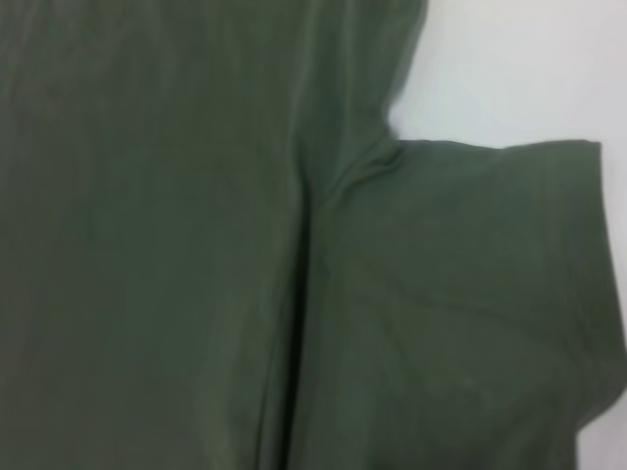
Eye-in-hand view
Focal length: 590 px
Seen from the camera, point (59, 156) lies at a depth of 31.7 cm.
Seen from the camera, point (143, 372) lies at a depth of 24.7 cm.
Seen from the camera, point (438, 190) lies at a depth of 24.0 cm.
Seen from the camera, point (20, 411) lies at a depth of 26.2 cm.
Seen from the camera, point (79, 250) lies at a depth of 28.7 cm.
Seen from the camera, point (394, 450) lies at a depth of 20.9 cm.
